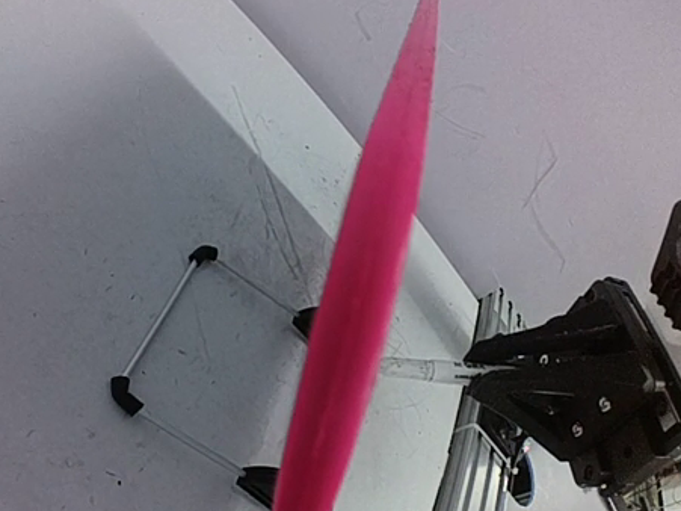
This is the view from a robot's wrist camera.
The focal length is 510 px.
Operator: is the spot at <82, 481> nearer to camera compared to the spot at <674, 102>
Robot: Yes.
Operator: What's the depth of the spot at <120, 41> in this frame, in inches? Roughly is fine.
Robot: 18 inches.
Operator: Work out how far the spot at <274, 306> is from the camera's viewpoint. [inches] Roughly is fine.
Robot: 17 inches.
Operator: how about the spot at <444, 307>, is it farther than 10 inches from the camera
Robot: Yes.
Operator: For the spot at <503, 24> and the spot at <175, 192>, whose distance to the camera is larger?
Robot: The spot at <503, 24>.
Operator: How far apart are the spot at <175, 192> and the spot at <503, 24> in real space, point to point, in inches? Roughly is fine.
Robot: 20 inches.
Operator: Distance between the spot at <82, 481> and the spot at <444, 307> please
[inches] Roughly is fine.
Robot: 21 inches.
